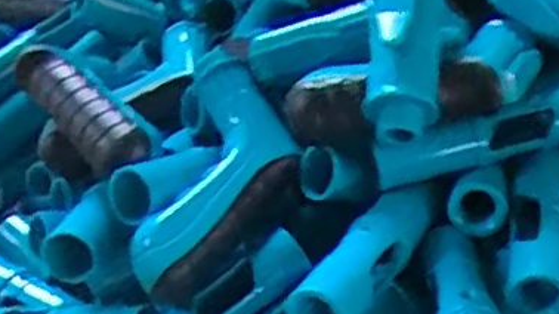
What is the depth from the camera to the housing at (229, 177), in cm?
43.8
